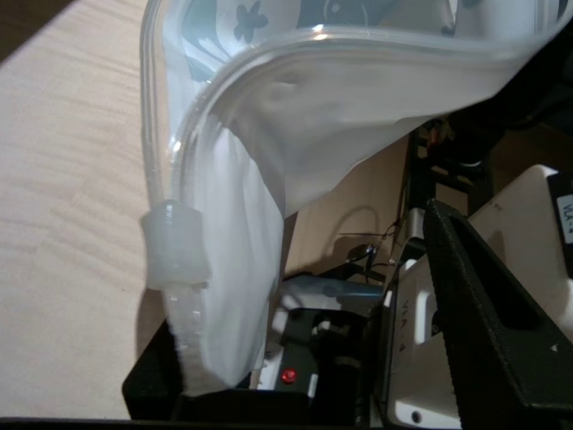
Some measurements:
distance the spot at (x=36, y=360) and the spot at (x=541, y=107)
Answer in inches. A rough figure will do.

Roughly 24 inches in a straight line.

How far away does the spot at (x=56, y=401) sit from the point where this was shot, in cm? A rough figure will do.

I'd say 18 centimetres.

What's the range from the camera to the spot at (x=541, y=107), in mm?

Approximately 504 millimetres.

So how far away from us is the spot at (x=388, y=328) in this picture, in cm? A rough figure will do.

47 centimetres or so.

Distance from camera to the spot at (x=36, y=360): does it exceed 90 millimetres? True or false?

true

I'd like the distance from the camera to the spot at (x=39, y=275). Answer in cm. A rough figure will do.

About 20 centimetres.

